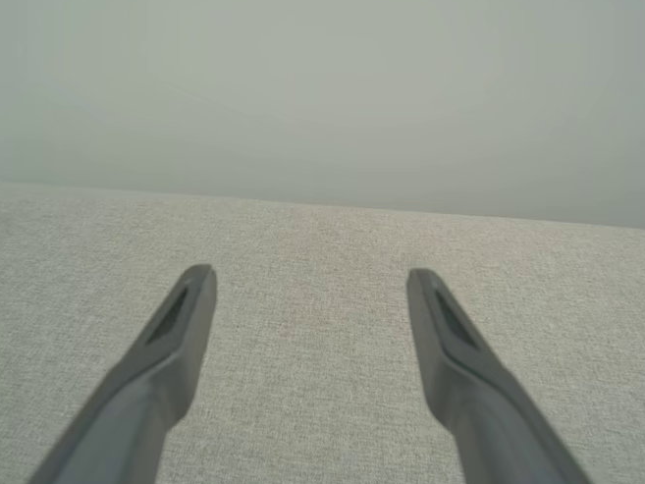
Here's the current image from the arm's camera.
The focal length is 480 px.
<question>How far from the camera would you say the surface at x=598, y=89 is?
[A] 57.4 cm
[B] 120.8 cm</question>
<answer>A</answer>
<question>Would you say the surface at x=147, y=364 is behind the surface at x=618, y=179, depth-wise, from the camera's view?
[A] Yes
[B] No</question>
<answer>B</answer>
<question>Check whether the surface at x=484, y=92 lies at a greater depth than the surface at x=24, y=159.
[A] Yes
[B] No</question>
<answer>B</answer>
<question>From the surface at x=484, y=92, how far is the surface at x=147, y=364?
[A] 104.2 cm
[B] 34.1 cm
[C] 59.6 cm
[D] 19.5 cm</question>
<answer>C</answer>
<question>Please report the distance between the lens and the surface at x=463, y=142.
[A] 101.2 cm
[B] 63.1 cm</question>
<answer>B</answer>
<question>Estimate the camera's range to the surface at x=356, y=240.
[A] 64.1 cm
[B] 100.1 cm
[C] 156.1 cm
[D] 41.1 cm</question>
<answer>D</answer>
